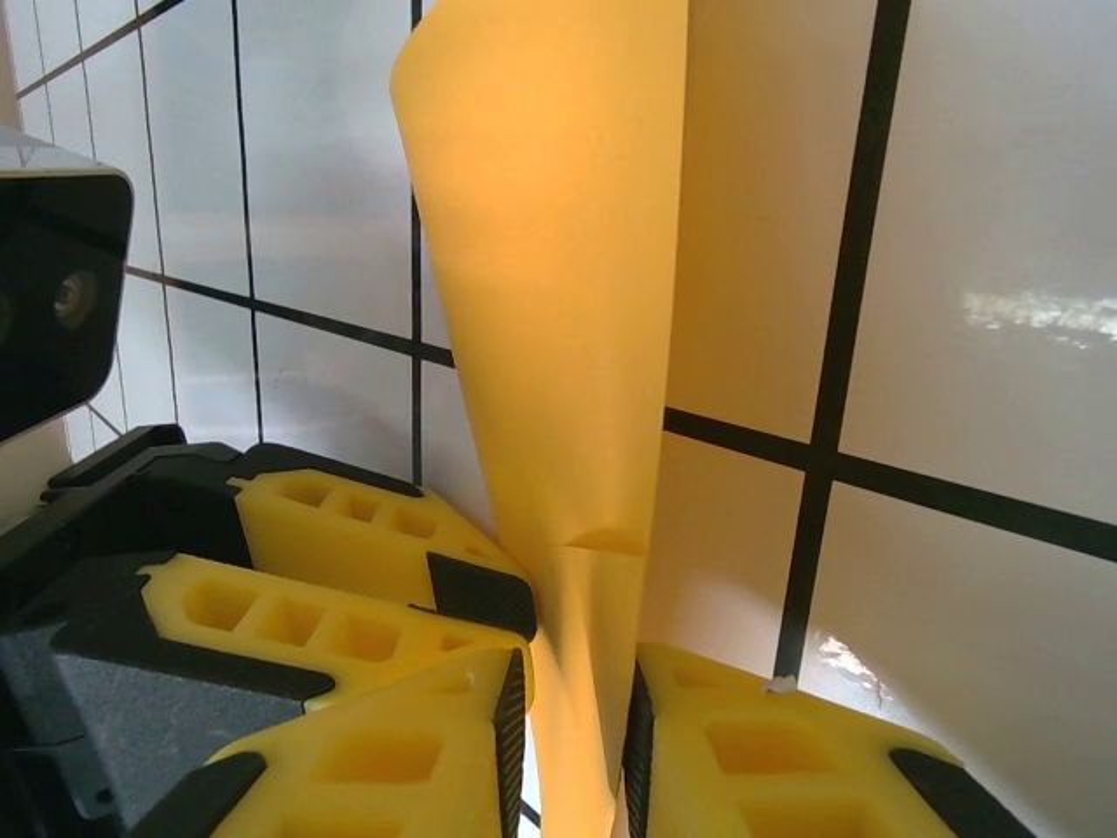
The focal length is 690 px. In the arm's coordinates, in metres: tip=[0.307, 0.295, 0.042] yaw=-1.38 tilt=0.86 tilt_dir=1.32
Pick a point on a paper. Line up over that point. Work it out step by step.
Paper: pixel (559, 262)
Spot straight below the gripper: (702, 616)
Offset right in the picture ~ -0.019 m
Offset up in the picture ~ 0.058 m
Picture right, in the arm's axes = (cos(yaw), sin(yaw)) = (cos(-1.38), sin(-1.38)) = (0.190, -0.982)
Picture up, in the arm's axes = (-sin(yaw), cos(yaw)) = (0.982, 0.190)
Move = offset right * picture right + offset up * picture up = -0.019 * (0.190, -0.982) + 0.058 * (0.982, 0.190) = (0.053, 0.030) m
Target = tip + move = (0.307, 0.295) + (0.053, 0.030) = (0.360, 0.325) m
Distance to move = sqrt(0.053**2 + 0.030**2) = 0.061 m
Lined up before the move (within 0.02 m)? 0.061 >= 0.02, so no
